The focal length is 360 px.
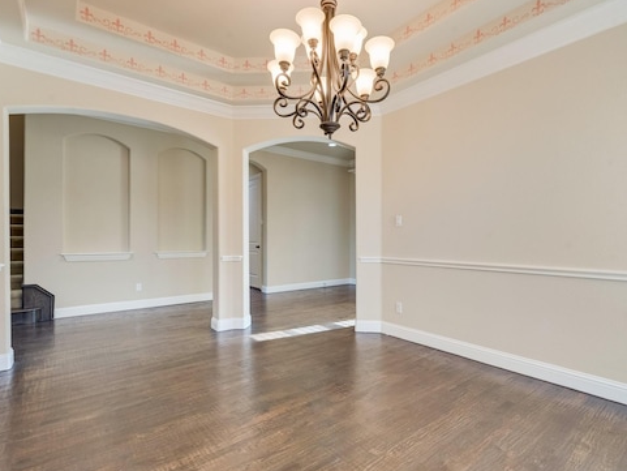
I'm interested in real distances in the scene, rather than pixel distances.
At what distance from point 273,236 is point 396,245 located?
3.72m

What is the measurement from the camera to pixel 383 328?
420 cm

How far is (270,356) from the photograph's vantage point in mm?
3444

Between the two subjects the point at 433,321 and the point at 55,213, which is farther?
the point at 55,213

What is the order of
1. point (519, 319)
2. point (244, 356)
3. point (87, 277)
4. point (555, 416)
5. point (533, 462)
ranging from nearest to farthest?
point (533, 462) → point (555, 416) → point (519, 319) → point (244, 356) → point (87, 277)

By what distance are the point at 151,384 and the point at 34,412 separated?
70cm

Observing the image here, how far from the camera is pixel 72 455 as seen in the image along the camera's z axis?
195cm

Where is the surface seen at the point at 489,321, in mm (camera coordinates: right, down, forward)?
(1587, 774, 3147)

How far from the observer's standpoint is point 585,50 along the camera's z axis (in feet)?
8.33

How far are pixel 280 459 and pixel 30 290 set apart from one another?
4.61m

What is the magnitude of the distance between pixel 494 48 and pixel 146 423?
382cm

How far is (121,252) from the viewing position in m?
5.64

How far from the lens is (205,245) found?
6.45 m

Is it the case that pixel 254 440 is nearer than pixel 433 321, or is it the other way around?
pixel 254 440

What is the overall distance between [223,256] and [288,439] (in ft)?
8.99

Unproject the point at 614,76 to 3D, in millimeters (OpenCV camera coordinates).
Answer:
(2084, -1097, 2398)

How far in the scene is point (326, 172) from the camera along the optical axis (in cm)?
809

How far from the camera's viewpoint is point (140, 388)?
2.80 m

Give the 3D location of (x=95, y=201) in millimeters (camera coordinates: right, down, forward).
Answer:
(-3135, -485, 5474)

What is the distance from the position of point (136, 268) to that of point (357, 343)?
3.76 m

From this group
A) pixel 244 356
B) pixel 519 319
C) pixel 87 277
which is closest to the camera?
pixel 519 319

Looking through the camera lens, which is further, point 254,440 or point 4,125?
point 4,125

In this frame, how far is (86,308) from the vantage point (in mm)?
5316
